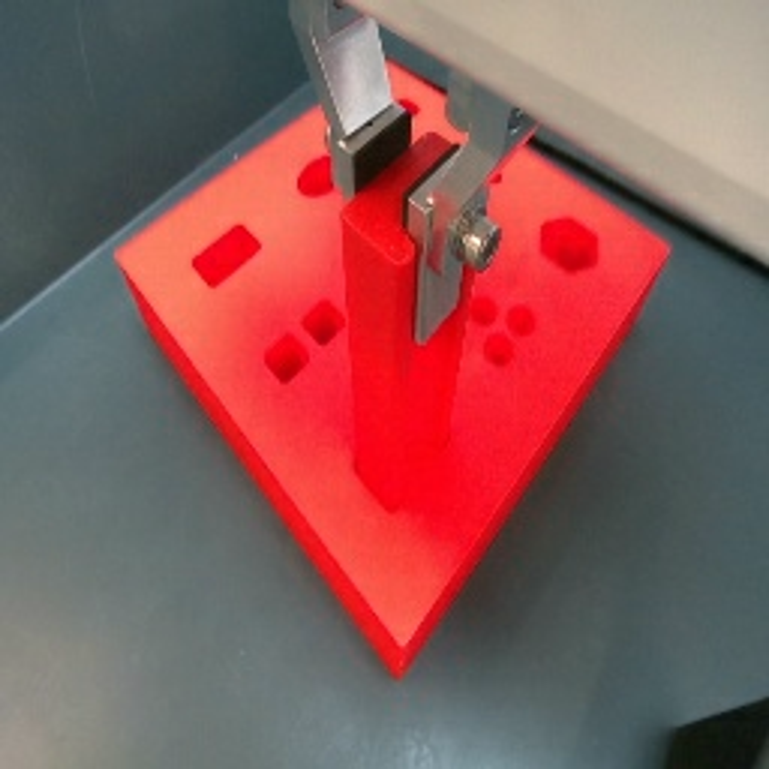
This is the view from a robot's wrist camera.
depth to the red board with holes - 10.0 inches
